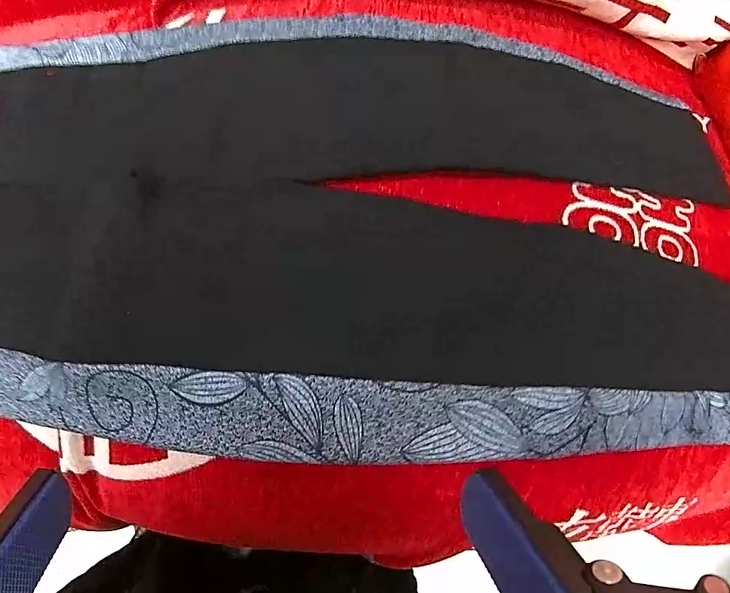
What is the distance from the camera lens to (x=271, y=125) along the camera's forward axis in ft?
1.09

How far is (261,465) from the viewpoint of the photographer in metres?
0.28

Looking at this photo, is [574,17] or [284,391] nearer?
[284,391]

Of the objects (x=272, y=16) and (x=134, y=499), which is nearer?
(x=134, y=499)

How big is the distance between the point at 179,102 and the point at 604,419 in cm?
40.6

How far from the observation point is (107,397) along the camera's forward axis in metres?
0.26

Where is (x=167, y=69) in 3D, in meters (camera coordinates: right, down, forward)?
(-0.164, -0.209, 0.351)

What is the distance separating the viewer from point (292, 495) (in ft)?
0.93

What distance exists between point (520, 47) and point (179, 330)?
0.40 meters

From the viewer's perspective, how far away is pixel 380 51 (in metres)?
0.37

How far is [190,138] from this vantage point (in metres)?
0.32

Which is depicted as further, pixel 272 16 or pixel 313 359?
pixel 272 16

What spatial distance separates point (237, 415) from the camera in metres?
0.27

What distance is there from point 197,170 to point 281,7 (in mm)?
225

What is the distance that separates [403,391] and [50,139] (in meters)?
0.35

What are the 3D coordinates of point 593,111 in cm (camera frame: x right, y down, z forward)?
(23.0, -17.9, 38.7)

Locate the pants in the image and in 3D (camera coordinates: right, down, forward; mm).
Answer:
(277,249), at (-56, -31, 296)

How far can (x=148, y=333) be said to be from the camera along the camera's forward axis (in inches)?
10.65
